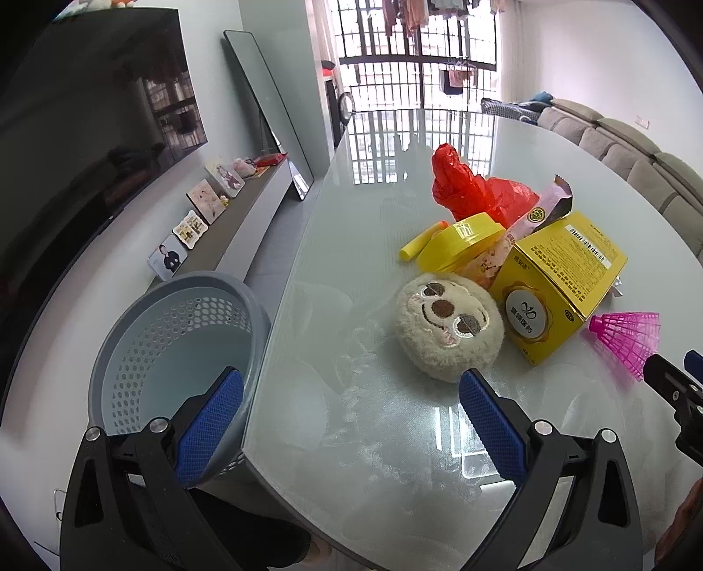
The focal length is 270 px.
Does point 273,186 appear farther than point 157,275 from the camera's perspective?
Yes

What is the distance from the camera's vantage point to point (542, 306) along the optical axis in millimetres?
128

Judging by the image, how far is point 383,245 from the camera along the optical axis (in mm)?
263

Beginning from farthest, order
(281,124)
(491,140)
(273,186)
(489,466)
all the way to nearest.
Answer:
(281,124)
(273,186)
(491,140)
(489,466)

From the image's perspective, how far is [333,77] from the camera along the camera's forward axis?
8.256ft

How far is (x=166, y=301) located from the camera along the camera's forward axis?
12.14 inches

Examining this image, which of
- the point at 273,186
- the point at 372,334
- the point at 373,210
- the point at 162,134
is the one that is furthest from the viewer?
the point at 273,186

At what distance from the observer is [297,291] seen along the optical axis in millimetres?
231

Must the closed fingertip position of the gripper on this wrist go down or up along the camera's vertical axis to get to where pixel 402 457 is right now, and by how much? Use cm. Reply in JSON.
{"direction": "down", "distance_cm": 5.9}

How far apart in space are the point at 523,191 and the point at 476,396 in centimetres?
18.6

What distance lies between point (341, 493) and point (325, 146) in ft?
7.980

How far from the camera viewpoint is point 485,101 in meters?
2.195

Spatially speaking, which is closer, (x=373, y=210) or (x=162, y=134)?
(x=373, y=210)

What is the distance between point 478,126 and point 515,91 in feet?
11.807

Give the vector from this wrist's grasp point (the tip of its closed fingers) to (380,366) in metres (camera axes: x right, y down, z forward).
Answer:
(0.020, 0.014, 0.043)

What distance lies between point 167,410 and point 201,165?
1.293 metres

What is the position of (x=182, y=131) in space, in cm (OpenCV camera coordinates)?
(-74.2, -71.1, 85.5)

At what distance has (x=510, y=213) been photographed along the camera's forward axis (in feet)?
0.609

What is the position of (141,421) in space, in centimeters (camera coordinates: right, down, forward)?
(-28.7, 17.6, 25.4)

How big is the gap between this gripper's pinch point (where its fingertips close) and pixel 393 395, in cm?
4.9

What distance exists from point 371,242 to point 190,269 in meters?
0.877

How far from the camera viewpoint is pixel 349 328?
198 millimetres

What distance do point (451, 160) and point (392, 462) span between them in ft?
0.688

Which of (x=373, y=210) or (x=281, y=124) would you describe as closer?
(x=373, y=210)

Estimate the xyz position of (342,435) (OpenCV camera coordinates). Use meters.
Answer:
(-0.005, 0.085, 0.144)

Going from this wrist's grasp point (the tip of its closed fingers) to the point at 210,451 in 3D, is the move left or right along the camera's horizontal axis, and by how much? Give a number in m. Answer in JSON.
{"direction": "left", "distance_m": 0.048}

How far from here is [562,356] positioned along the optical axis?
15.3 centimetres
